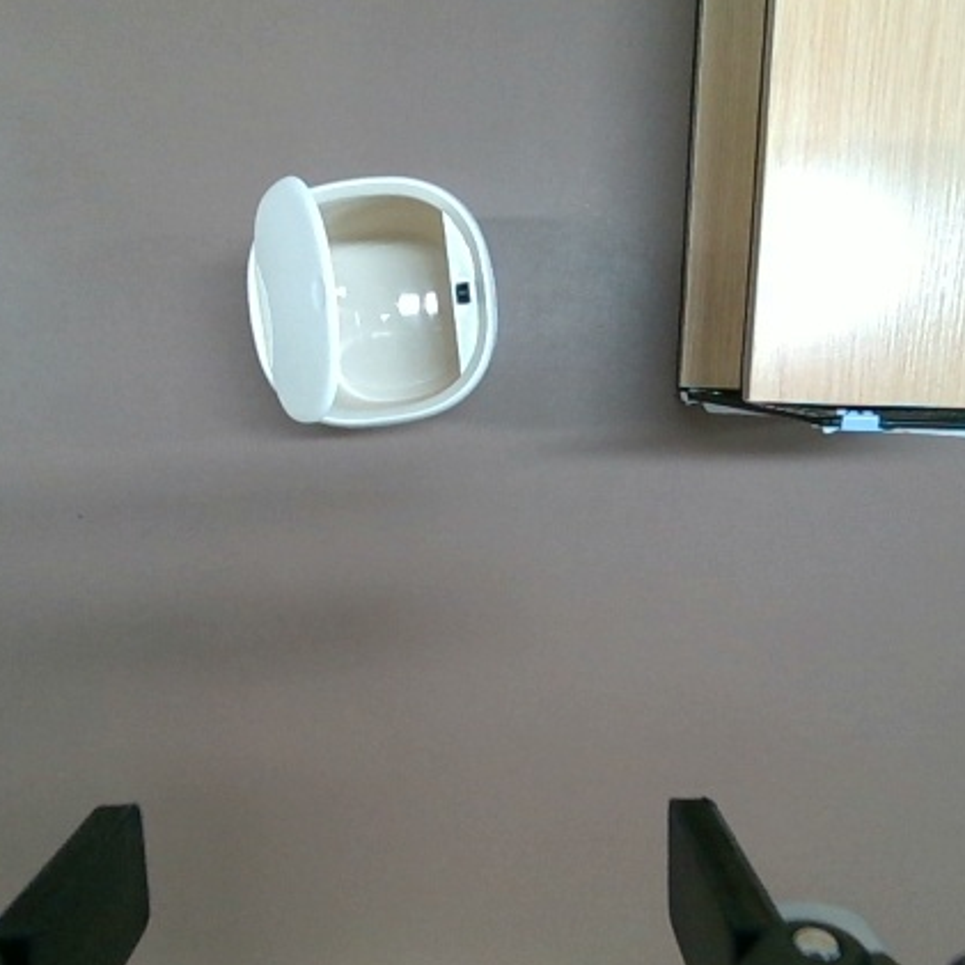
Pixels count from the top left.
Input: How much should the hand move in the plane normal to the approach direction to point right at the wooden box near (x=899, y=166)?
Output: right by 0.223 m; up by 0.178 m
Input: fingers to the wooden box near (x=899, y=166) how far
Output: 0.422 m
